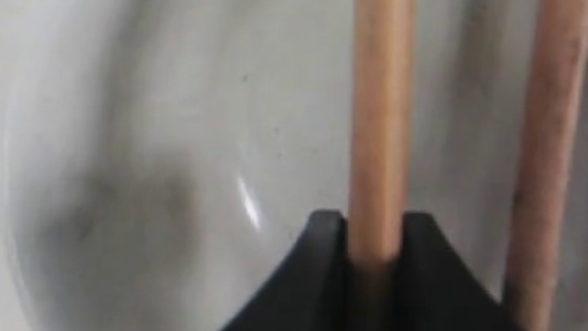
From the fingertips, the distance to the bowl near (181, 112) comes to 5.2 cm.
